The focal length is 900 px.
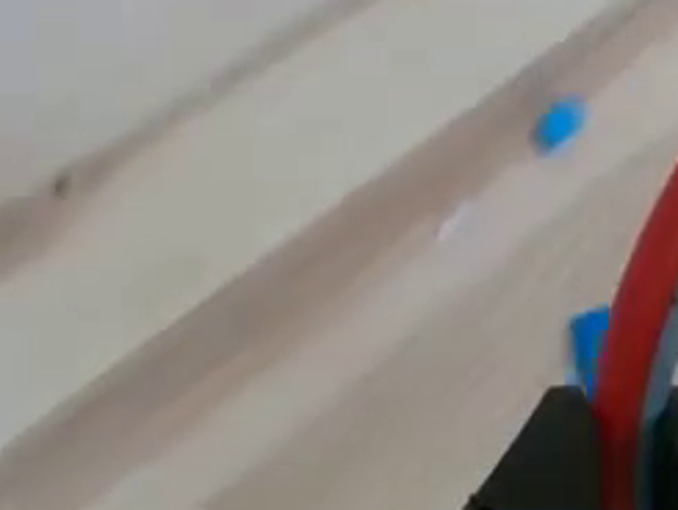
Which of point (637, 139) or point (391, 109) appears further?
point (637, 139)

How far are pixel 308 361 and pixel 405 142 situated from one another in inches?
2.75

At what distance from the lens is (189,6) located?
9.54 inches

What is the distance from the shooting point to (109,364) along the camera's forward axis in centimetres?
24.6

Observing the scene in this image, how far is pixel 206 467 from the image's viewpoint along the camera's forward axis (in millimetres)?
258

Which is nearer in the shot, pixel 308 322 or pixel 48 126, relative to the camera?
pixel 48 126

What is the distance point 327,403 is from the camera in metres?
0.269

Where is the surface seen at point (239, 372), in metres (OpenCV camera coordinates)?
(-0.026, 0.033, 0.259)

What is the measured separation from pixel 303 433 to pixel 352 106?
95 millimetres

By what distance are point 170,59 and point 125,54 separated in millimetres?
11

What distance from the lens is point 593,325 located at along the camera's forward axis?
0.296 metres

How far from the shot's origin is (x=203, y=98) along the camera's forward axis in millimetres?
246

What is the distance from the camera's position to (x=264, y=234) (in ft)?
0.842

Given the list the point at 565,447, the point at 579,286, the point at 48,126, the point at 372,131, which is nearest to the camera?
the point at 565,447

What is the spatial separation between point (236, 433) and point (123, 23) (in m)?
0.112

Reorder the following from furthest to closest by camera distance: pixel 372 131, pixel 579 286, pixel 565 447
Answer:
pixel 579 286
pixel 372 131
pixel 565 447

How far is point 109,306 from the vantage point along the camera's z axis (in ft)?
0.802

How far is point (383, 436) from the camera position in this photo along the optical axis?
0.277m

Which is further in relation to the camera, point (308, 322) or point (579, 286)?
point (579, 286)

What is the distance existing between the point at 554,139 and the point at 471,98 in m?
0.032

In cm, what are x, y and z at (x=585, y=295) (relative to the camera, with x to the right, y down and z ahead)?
(8.4, 1.4, 29.7)

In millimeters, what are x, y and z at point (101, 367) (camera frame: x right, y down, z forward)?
(-59, 29, 245)

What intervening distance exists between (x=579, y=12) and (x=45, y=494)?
209 millimetres
